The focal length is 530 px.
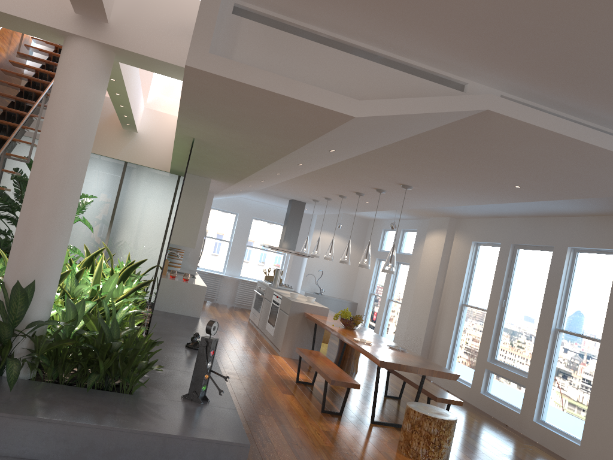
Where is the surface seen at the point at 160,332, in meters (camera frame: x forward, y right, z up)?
(5.72, -1.58, -1.11)

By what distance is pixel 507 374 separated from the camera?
273 inches

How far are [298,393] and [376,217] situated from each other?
643 cm

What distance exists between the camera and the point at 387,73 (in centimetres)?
291

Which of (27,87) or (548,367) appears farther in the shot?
(548,367)

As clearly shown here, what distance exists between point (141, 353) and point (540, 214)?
524cm

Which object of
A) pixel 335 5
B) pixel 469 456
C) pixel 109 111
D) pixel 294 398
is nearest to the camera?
pixel 335 5

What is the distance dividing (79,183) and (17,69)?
4430 mm

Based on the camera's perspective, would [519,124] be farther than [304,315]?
No

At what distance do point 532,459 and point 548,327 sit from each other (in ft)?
5.42

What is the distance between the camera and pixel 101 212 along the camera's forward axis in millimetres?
7561

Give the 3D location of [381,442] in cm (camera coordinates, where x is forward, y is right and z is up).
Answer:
(488, 68, -196)

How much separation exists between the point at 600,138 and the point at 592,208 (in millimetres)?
2973

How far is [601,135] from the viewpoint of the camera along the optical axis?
313 centimetres

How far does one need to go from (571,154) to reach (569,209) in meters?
2.98

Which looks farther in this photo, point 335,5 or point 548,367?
point 548,367

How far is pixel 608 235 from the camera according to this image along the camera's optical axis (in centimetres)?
589

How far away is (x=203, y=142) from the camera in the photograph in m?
4.52

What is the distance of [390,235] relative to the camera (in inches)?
458

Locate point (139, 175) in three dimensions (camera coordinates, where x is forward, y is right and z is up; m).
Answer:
(7.69, -2.42, 0.79)

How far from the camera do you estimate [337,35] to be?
2832mm

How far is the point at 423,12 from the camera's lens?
2.40 meters

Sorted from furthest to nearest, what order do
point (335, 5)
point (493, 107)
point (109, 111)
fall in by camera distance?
point (109, 111) > point (493, 107) > point (335, 5)
